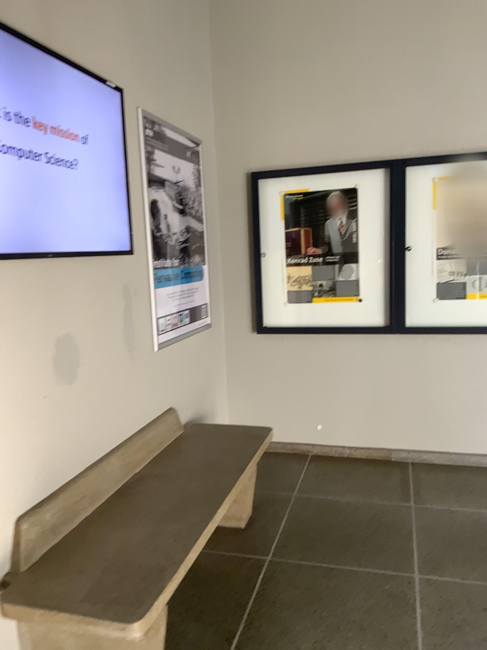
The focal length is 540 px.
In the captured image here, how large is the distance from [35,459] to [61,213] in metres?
0.90

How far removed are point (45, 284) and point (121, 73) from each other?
1.17 m

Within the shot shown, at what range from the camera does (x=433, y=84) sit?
132 inches

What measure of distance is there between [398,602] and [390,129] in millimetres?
2704

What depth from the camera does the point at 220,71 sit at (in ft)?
12.2

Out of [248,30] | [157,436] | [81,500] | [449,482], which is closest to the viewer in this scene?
[81,500]

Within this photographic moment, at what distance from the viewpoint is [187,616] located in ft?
7.19

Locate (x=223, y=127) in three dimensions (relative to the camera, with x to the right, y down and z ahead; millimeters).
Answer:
(-148, -1364, 3775)

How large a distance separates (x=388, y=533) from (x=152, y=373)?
147cm

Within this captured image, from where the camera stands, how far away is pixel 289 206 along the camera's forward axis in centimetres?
372

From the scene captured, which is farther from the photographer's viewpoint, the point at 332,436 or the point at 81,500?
the point at 332,436

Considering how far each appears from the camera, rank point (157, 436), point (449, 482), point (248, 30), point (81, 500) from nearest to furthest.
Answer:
point (81, 500), point (157, 436), point (449, 482), point (248, 30)

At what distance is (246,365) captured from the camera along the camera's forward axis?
13.0ft

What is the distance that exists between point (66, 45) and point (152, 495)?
185 cm

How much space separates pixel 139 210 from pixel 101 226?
0.48 m

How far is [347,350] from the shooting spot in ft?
12.3

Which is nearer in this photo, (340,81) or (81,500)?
(81,500)

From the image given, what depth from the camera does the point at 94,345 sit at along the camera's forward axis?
2328 millimetres

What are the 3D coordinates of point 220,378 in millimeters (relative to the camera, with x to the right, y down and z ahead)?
(-173, 400, 3926)

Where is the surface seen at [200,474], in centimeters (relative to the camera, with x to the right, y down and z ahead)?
(-20, 70, 249)

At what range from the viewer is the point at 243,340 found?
392 centimetres

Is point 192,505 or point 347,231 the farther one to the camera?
point 347,231

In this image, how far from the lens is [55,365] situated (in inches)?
81.3
